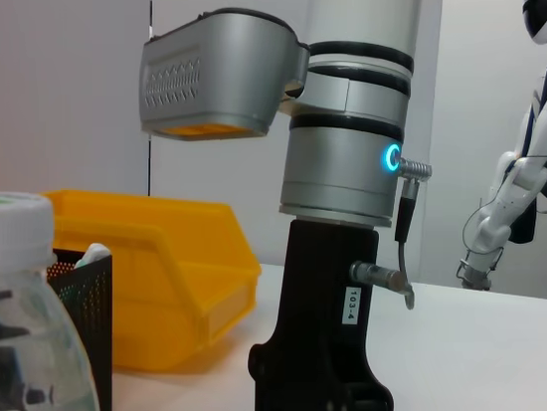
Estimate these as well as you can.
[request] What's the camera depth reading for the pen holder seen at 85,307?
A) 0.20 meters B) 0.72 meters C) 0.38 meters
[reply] C) 0.38 meters
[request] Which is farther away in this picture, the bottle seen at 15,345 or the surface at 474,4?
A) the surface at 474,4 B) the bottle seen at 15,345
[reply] A) the surface at 474,4
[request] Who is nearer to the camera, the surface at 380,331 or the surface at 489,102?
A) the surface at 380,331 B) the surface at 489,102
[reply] A) the surface at 380,331
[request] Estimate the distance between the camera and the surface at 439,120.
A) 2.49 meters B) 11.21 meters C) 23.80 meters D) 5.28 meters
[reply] A) 2.49 meters
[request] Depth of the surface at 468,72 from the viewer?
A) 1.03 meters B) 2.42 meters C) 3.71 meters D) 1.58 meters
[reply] B) 2.42 meters
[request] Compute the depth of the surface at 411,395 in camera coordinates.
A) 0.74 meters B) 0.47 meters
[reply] B) 0.47 meters
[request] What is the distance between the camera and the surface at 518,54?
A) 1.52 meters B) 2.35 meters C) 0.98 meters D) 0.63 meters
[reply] B) 2.35 meters
